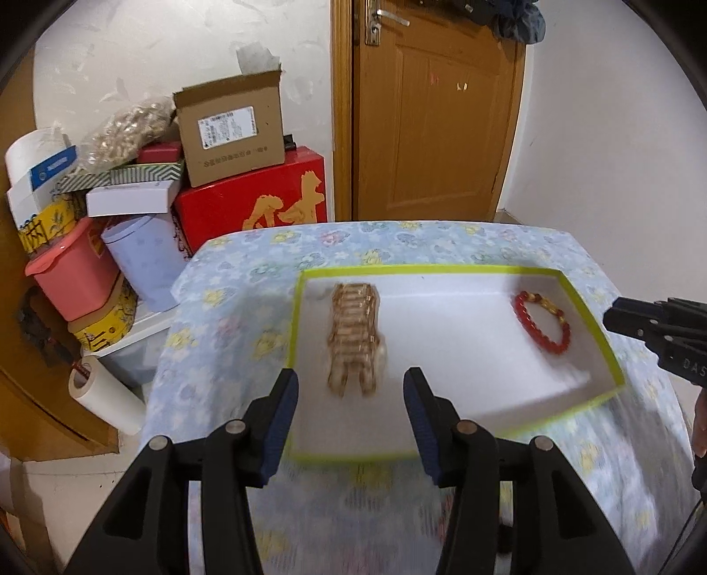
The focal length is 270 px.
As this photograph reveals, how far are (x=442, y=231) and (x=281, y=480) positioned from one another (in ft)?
1.058

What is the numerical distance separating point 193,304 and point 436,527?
281 mm

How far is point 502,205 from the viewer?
1.263m

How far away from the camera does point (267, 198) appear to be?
0.634 meters

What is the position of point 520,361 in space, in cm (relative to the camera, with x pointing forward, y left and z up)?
(19.5, -14.6, -4.9)

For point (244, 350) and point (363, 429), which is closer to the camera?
point (363, 429)

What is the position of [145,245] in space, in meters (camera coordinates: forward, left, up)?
(0.462, 0.447, 0.128)

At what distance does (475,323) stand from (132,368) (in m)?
0.862

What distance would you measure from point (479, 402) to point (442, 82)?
100.3cm

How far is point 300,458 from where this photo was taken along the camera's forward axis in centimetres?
13.5

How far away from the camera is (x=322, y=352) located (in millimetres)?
206

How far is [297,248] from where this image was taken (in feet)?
0.990

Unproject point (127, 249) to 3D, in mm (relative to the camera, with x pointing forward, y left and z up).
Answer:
(441, 487, 120)

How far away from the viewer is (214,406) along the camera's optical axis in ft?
0.566

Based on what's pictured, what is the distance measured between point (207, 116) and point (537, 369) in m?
0.708

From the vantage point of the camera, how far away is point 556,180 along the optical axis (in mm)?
899

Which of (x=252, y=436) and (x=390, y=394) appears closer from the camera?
(x=252, y=436)

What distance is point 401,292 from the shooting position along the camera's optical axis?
24.5 centimetres

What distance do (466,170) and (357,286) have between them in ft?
3.644

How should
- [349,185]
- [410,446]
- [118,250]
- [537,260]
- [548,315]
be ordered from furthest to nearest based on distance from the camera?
[349,185] → [118,250] → [537,260] → [548,315] → [410,446]

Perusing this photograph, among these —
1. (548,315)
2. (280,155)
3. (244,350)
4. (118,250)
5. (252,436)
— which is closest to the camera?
(252,436)

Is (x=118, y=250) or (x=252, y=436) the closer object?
(x=252, y=436)

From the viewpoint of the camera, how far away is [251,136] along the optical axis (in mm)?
516
